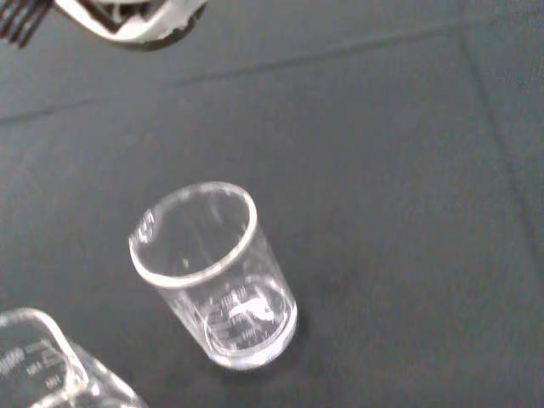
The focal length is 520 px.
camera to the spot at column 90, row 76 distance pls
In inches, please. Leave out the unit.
25

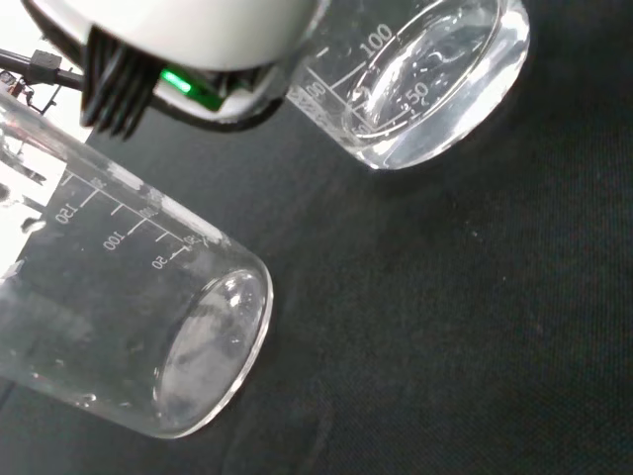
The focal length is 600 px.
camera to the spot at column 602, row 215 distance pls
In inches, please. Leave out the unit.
5

